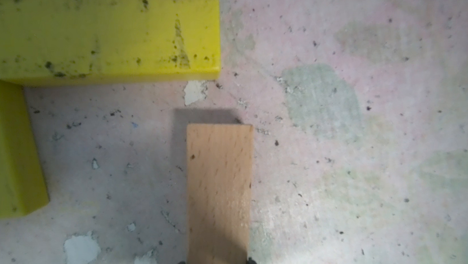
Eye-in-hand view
the yellow planks at <104, 33> side-to-side offset: 0.04 m to the left
hand-frame displacement to the tan plank at <220, 186>: 0.00 m to the right, 0.04 m up, 0.00 m forward
